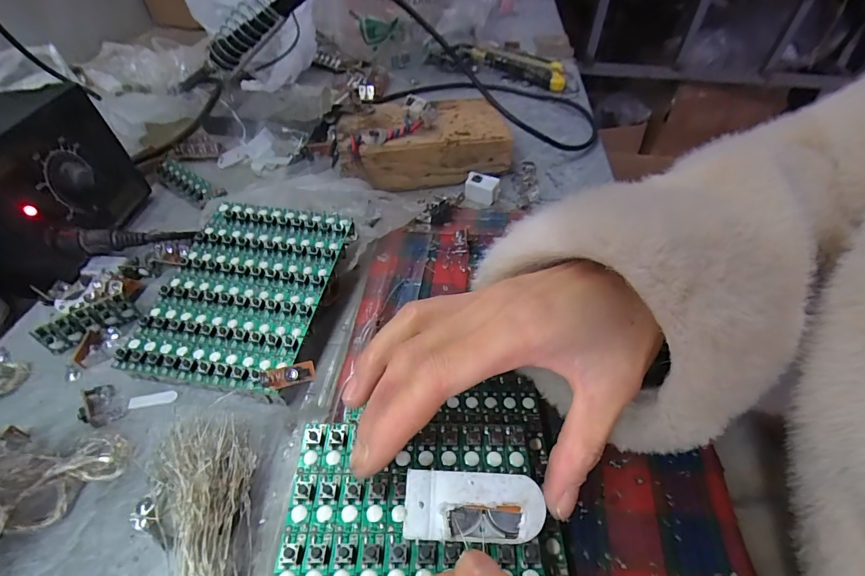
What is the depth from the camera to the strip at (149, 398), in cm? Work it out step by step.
Opposite edges: (127, 405), (178, 395)
Physical size across the line of sight ≈ 2.7 cm
Apparent size = √((178 - 127)² + (405 - 395)²) = 52 px
Focal length ≈ 410 px
Depth = focal length × physical size / apparent size = 410 × 2.7 / 52 = 21.3 cm
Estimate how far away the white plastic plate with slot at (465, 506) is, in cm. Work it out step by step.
Opposite edges: (404, 505), (546, 510)
Physical size across the line of sight ≈ 5.2 cm
Apparent size = √((546 - 404)² + (510 - 505)²) = 142 px
Depth = focal length × physical size / apparent size = 410 × 5.2 / 142 = 15.0 cm
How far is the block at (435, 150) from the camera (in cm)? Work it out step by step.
Opposite edges: (336, 152), (511, 133)
Physical size across the line of sight ≈ 15.4 cm
Apparent size = √((511 - 336)² + (152 - 133)²) = 176 px
Depth = focal length × physical size / apparent size = 410 × 15.4 / 176 = 35.9 cm
